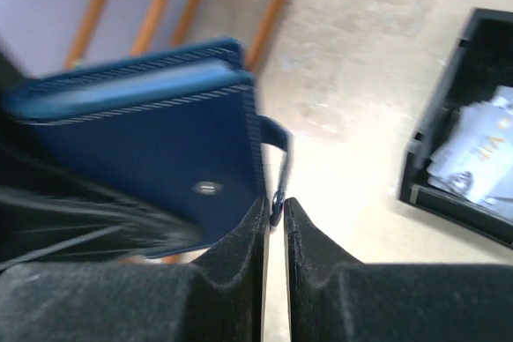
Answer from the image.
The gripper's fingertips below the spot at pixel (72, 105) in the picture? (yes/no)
Yes

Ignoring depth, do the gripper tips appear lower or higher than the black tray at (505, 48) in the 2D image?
Lower

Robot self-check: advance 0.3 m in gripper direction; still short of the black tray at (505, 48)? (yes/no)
No

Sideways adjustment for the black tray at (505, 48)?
Right by 21.1 cm

